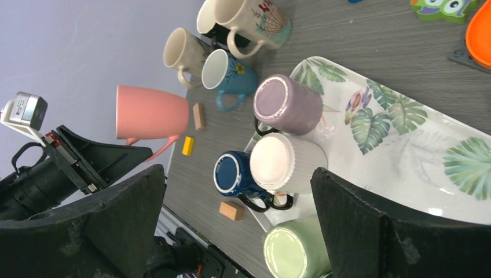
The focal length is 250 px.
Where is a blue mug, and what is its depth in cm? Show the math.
Position in the image: (229, 77)
Endpoints: (208, 57), (244, 98)
Size in the image = √((244 - 208)² + (98 - 57)²) = 55 px
Physical size ≈ 11.2 cm
Depth = focal length · physical size / size in the image = 250 · 11.2 / 55 = 50.9 cm
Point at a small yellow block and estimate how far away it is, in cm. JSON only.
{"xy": [190, 140], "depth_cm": 68.9}
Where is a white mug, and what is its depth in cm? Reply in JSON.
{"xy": [255, 19], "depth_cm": 44.3}
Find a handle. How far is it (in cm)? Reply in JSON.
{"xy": [230, 37], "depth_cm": 44.5}
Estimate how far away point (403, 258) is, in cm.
6.5
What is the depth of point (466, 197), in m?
0.282
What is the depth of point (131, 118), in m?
0.351
